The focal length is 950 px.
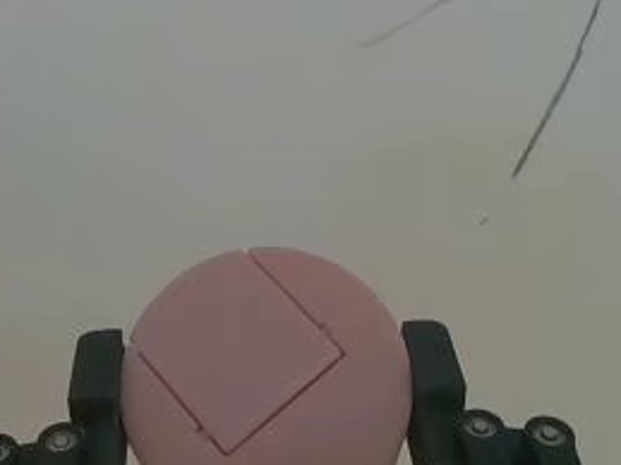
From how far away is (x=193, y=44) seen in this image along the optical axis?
378 millimetres

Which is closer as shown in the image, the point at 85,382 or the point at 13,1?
the point at 85,382

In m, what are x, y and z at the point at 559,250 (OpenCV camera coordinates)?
(0.108, 0.007, 0.422)

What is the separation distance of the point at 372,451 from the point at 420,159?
25.3cm

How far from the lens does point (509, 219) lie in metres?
0.416

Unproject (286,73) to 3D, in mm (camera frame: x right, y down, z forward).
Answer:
(-10, -66, 385)

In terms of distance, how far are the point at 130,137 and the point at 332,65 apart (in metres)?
0.090

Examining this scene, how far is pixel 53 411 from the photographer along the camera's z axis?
18.09 inches

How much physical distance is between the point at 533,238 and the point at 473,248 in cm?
2.6

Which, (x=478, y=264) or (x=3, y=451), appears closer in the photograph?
(x=3, y=451)

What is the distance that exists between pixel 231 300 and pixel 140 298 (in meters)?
0.272

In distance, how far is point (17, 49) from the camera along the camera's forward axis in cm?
37.5

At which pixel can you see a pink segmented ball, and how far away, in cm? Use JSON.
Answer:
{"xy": [260, 389], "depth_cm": 16.2}

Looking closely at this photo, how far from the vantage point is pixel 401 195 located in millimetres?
411

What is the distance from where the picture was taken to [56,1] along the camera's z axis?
36.7cm

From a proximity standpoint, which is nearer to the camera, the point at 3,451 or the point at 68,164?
the point at 3,451

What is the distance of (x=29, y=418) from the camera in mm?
461

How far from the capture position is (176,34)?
1.233 ft
